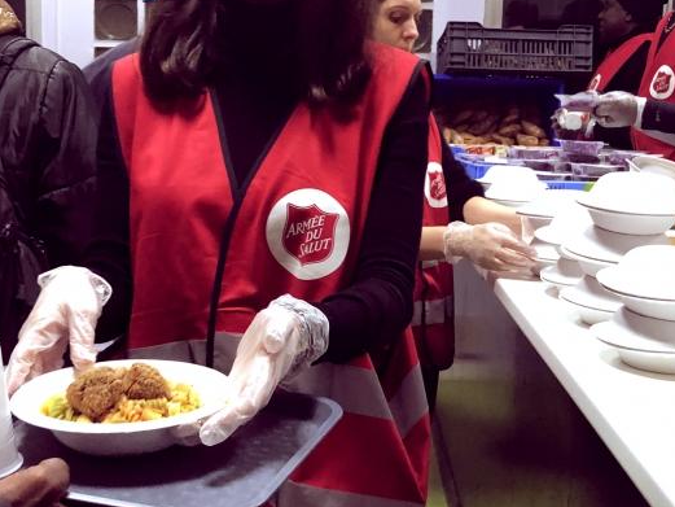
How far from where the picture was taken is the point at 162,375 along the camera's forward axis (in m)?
1.14

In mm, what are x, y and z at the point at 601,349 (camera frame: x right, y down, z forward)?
(394, 143, 1373)

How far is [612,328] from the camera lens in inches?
50.3

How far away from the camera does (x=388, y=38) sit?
2.44 metres

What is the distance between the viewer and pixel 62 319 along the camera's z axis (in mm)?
1249

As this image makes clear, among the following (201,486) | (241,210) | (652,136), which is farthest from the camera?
(652,136)

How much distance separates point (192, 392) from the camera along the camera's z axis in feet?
3.67

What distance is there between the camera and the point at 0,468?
102 cm

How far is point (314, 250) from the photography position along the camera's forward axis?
123cm

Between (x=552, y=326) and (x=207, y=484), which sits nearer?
(x=207, y=484)

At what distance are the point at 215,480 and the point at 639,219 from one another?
856 mm

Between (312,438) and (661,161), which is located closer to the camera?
(312,438)

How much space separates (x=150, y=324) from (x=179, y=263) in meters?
0.10

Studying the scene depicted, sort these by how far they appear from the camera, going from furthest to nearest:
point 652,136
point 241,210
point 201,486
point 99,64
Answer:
point 652,136 → point 99,64 → point 241,210 → point 201,486

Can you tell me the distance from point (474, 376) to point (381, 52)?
4.77 ft

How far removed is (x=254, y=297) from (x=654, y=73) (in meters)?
2.53

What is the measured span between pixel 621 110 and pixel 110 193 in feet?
7.07

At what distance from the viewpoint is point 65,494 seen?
2.98 ft

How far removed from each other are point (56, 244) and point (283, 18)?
0.61 meters

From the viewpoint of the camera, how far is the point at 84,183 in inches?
64.7

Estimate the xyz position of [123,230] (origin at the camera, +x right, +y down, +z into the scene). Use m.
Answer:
(-0.30, -0.03, 1.32)

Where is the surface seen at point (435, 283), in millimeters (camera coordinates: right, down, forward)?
(250, 76, 2357)

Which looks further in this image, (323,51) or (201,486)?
(323,51)
